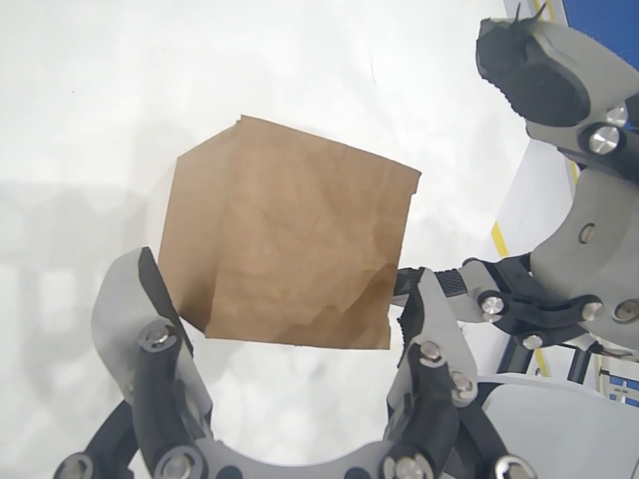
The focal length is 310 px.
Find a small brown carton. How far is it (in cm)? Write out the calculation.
Pixel: (288, 244)
Edge pixels: (266, 342), (304, 132)
Size in the image = √((304 - 266)² + (342 - 132)²) = 213 px
True size ≈ 7.9 cm
Distance = focal length × true size / size in the image = 310 × 7.9 / 213 = 11.5 cm
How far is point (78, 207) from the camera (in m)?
0.14
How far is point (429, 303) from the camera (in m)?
0.10
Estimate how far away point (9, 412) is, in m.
0.13
